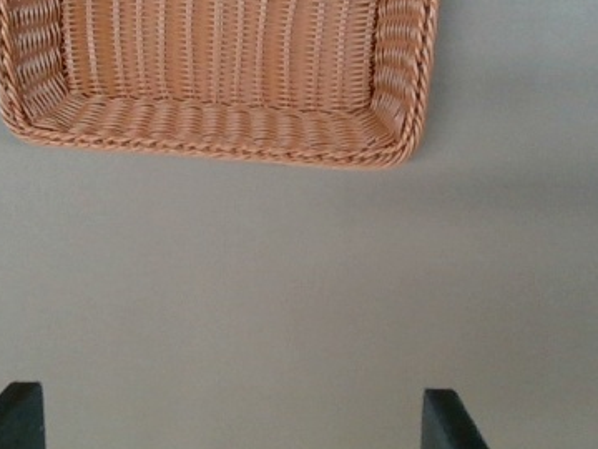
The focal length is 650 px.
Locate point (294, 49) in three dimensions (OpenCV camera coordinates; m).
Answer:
(-0.004, -0.152, 0.549)

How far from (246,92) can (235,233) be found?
0.134 metres

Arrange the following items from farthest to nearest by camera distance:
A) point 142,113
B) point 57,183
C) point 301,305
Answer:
point 301,305 → point 57,183 → point 142,113

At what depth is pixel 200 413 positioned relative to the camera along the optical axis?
0.666m

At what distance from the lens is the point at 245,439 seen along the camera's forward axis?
0.676 m

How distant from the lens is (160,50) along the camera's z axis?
0.549 m

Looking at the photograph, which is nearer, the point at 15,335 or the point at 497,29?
the point at 497,29

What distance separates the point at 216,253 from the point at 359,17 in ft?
0.826

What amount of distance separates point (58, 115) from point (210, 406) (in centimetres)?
32.5

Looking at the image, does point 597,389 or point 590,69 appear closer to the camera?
point 590,69

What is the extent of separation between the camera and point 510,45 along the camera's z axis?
555 mm

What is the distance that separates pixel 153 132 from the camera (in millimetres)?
528

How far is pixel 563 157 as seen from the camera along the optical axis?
58.7 centimetres

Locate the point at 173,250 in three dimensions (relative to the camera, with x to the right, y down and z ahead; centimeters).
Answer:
(-12.0, 2.4, 61.1)

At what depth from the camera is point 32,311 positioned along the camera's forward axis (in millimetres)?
630

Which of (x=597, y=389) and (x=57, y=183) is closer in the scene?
(x=57, y=183)

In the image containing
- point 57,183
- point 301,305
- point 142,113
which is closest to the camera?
point 142,113

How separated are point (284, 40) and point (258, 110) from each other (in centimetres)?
6.5

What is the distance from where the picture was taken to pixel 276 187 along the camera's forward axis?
0.593m

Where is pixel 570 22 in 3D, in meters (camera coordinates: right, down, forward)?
(0.233, -0.174, 0.549)

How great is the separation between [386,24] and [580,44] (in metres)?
0.173

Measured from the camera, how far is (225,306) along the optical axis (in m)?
0.630

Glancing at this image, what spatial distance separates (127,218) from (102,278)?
2.63 inches
